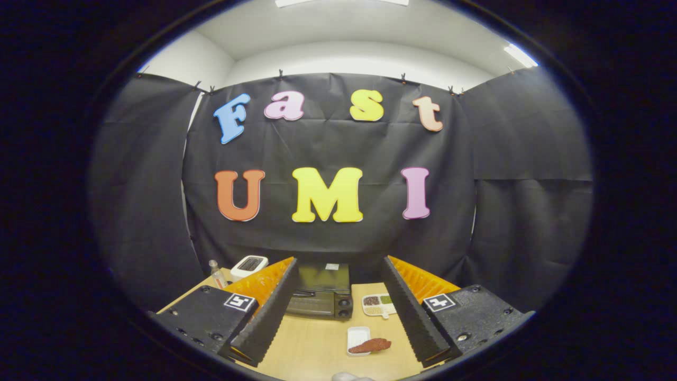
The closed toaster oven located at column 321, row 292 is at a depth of 43.6 centimeters.
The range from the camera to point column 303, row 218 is 81.6 centimeters.
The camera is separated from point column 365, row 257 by 81.5 centimeters.
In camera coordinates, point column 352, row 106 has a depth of 83.3 centimeters.
